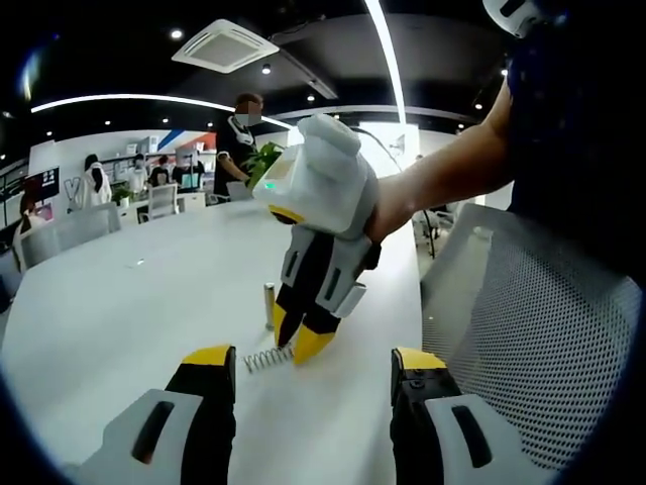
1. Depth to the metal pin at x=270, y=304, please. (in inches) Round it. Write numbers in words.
nine inches
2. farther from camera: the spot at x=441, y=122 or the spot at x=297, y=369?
the spot at x=441, y=122
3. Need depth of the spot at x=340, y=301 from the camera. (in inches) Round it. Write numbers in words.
six inches
